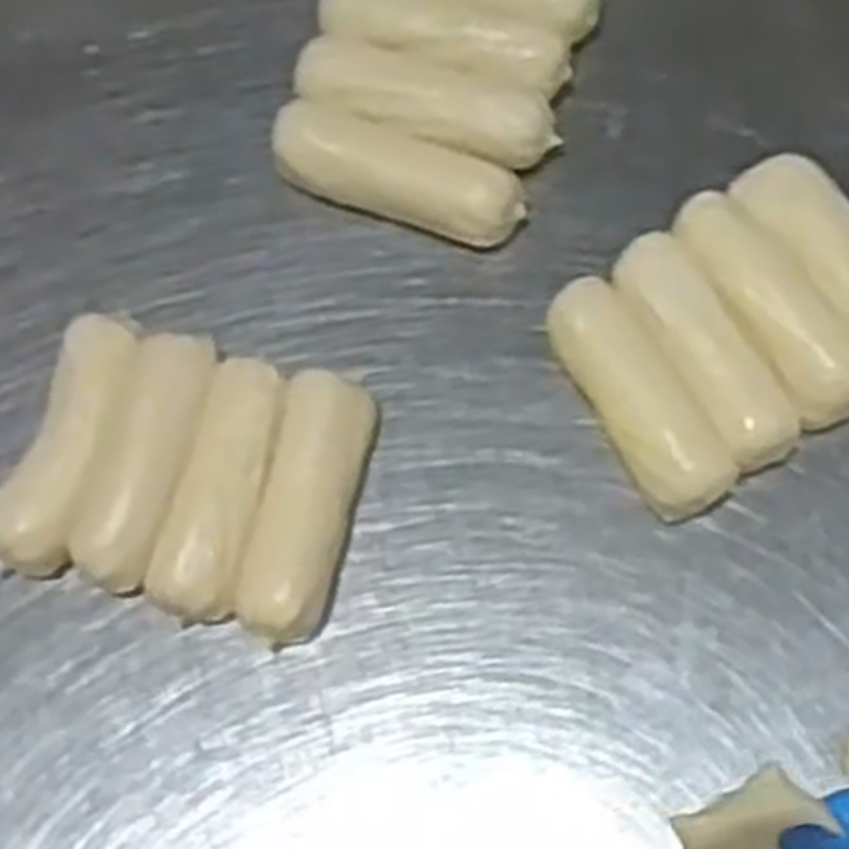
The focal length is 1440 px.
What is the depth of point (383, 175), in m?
0.602
